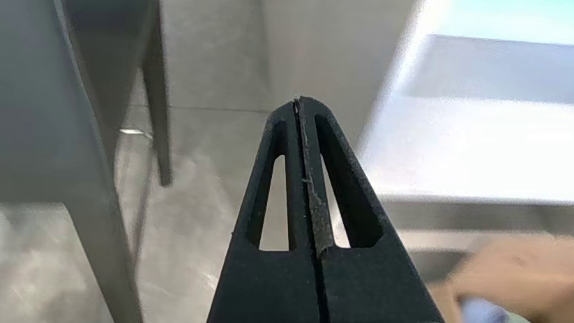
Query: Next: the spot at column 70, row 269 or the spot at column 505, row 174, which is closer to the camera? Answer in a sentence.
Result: I'd say the spot at column 505, row 174.
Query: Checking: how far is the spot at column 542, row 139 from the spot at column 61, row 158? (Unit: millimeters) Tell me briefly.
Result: Around 604 millimeters, point to point.
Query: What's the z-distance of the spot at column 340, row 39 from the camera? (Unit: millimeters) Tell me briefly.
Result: 523 millimeters, roughly.
